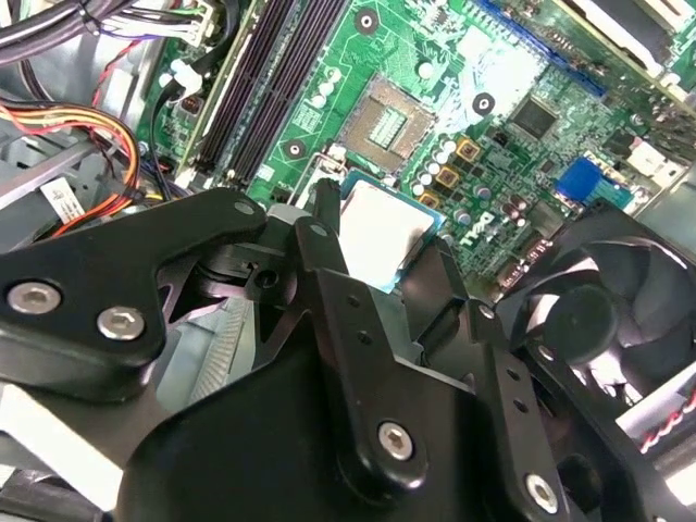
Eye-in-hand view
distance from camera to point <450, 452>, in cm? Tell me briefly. The z-distance from the camera to point <450, 452> is 7.4 cm.
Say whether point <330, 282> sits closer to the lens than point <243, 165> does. Yes.
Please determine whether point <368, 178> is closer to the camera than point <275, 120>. Yes.
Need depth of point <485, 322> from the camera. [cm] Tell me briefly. Point <485, 322> appears at a camera distance of 11.8 cm.
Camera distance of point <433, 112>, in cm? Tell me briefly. The camera is separated from point <433, 112> by 23.1 cm.
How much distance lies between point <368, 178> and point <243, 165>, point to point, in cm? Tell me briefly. The actual distance between point <368, 178> and point <243, 165> is close to 12.5 cm.
